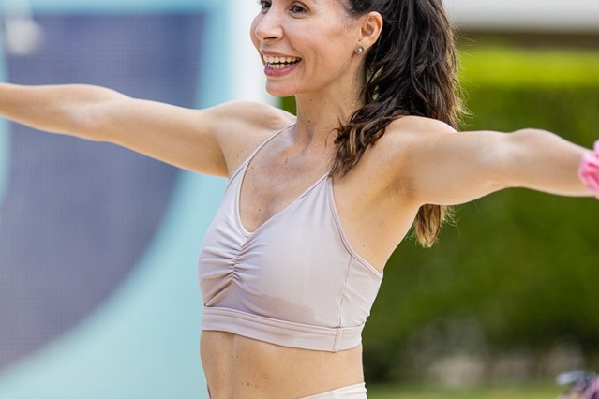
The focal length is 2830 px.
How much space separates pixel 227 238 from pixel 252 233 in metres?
0.08

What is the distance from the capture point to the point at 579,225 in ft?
74.2

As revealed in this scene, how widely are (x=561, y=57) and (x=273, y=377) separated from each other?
59.9ft

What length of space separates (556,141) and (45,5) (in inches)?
593

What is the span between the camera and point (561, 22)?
31605mm

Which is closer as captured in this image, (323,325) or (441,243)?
(323,325)

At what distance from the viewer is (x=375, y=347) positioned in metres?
23.0

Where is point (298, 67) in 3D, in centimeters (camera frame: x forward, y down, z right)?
(541, -25, 0)

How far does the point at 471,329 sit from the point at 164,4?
4.97 metres

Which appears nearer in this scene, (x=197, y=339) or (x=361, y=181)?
(x=361, y=181)

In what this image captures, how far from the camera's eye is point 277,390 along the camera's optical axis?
532cm

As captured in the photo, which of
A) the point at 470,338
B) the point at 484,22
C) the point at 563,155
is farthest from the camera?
the point at 484,22

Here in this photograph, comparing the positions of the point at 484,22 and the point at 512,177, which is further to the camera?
the point at 484,22

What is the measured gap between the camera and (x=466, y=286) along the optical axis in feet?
74.1

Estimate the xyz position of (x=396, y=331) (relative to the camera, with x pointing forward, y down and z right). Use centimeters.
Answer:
(2250, 105, 78)

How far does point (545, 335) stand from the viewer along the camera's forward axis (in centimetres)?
2347

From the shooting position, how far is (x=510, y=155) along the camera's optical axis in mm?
4722

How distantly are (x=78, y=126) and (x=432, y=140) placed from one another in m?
1.49

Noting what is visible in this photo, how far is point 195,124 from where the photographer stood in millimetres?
6122

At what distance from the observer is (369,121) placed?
5339mm

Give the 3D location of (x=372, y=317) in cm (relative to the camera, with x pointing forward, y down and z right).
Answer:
(2235, 94, 58)

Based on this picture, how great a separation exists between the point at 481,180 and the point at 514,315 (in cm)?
1818

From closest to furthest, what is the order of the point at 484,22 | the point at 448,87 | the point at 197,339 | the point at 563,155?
1. the point at 563,155
2. the point at 448,87
3. the point at 197,339
4. the point at 484,22
